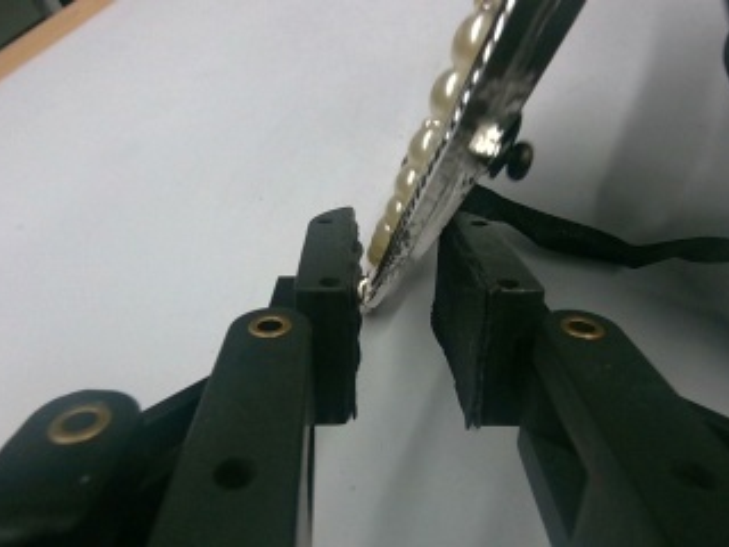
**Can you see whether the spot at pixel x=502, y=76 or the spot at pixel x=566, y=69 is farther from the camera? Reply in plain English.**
The spot at pixel x=566, y=69 is more distant.

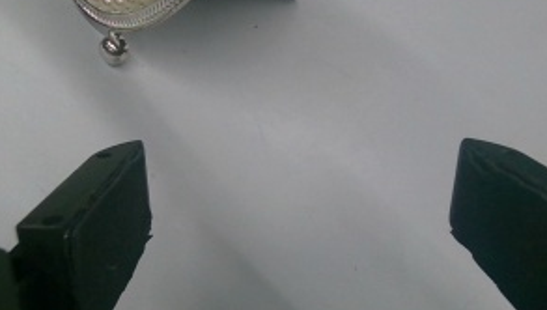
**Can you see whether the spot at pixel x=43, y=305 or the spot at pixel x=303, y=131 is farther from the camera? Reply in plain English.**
The spot at pixel x=303, y=131 is more distant.

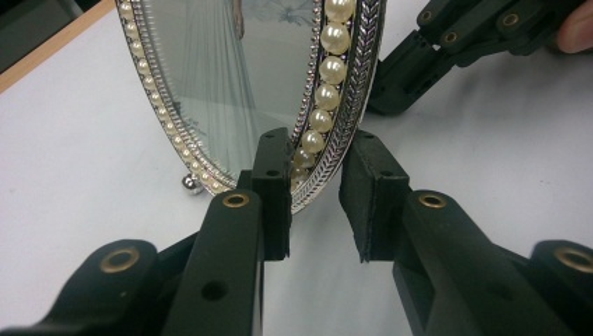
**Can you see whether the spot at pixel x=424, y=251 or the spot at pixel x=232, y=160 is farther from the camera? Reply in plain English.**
The spot at pixel x=232, y=160 is more distant.

